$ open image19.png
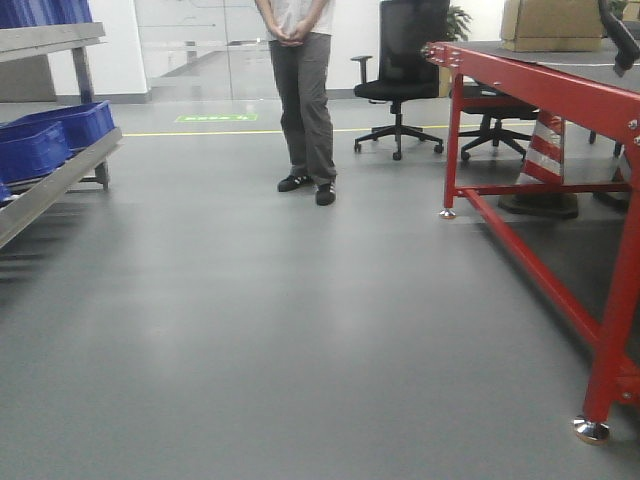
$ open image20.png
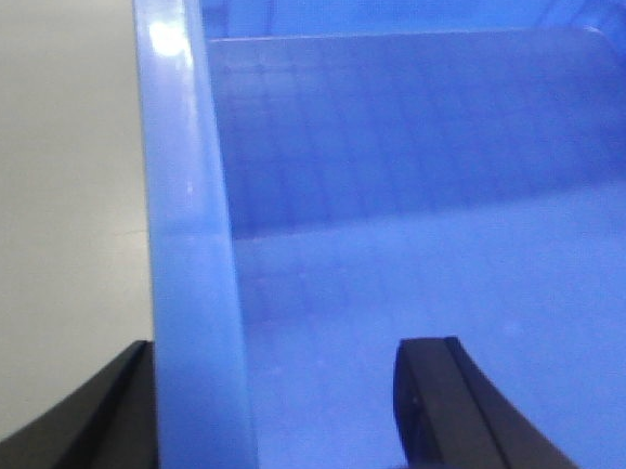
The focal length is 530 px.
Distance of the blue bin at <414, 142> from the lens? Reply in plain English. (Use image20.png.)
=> Estimated at 0.305 meters.
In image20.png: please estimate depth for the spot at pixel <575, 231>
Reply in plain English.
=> Around 0.302 meters.
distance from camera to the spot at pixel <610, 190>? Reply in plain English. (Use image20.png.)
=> 0.322 meters, roughly.
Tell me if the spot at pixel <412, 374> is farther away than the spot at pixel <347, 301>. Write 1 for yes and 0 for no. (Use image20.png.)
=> 0
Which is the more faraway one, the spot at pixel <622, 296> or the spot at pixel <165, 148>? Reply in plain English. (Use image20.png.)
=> The spot at pixel <622, 296> is farther.
